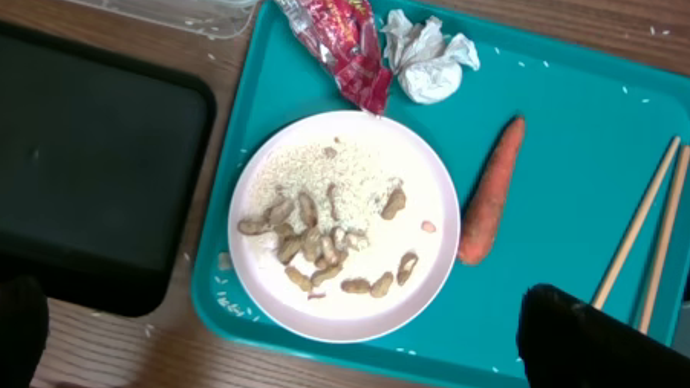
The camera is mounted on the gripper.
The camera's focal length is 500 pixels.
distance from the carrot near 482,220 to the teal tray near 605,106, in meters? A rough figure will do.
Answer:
Approximately 0.16 meters.
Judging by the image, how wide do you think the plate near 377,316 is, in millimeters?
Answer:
Approximately 186 millimeters.
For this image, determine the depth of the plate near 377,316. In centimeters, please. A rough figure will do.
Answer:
Approximately 41 centimeters.
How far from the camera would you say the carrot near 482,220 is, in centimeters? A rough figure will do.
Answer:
Approximately 40 centimeters.
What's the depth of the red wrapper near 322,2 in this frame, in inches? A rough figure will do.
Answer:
Approximately 15 inches.
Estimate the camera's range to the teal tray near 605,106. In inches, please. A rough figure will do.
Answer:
Approximately 17 inches.
